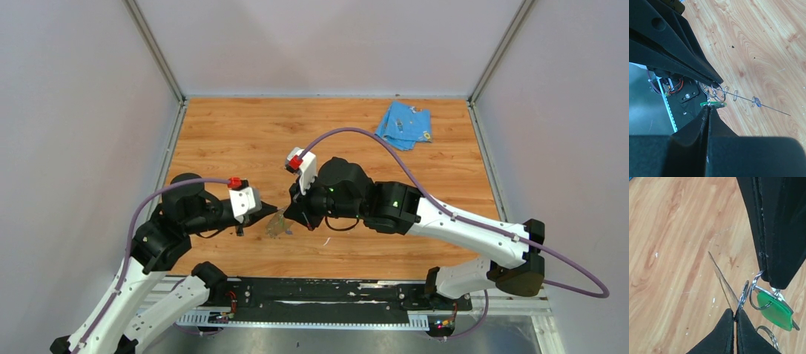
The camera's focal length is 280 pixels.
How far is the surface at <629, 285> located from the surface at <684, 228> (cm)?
14.9 cm
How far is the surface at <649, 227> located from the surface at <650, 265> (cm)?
8.7 cm
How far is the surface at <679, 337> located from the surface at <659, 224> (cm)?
23.7 cm
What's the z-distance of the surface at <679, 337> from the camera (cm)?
45.1 cm
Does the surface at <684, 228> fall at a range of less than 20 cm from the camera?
no
